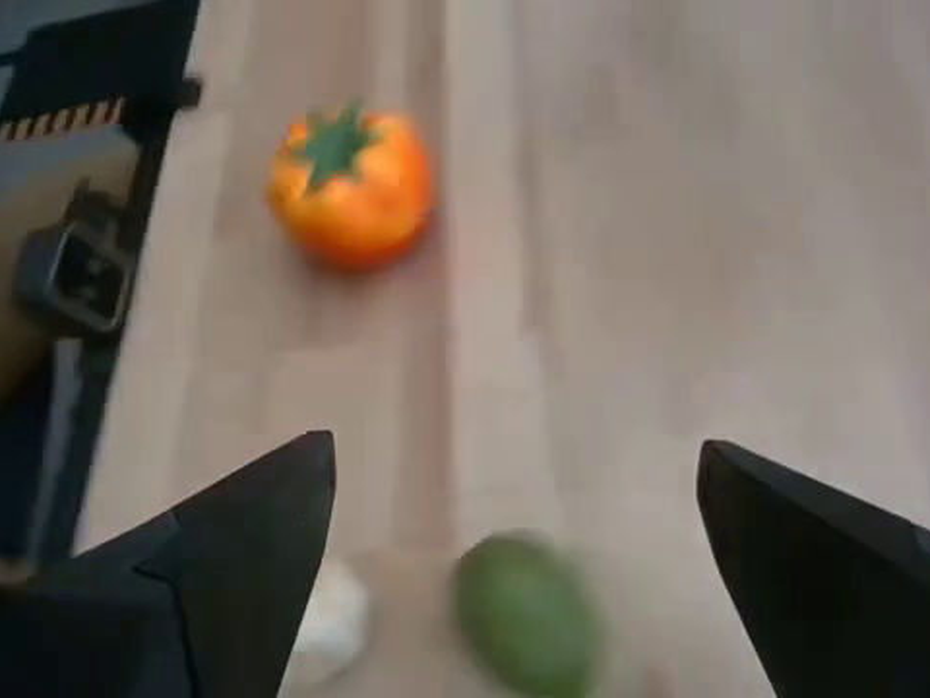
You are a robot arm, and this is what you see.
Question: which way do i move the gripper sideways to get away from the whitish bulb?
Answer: Right.

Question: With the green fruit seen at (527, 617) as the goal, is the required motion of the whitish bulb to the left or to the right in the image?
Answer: Right.

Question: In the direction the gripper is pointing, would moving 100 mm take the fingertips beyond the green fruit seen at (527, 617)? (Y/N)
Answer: Y.

